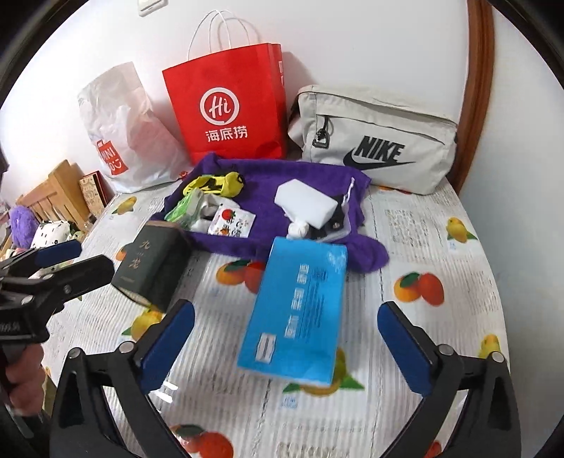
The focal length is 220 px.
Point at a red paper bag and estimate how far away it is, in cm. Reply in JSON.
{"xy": [229, 105], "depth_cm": 35.9}
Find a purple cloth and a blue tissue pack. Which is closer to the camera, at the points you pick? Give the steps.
Purple cloth: at (267, 175), depth ≈ 43.4 cm
Blue tissue pack: at (300, 313), depth ≈ 19.6 cm
Comparison: 19.6 < 43.4
Answer: blue tissue pack
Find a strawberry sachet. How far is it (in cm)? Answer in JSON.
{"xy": [231, 220], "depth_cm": 33.8}
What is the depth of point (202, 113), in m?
0.37
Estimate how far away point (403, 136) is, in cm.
32.8
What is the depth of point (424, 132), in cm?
31.7
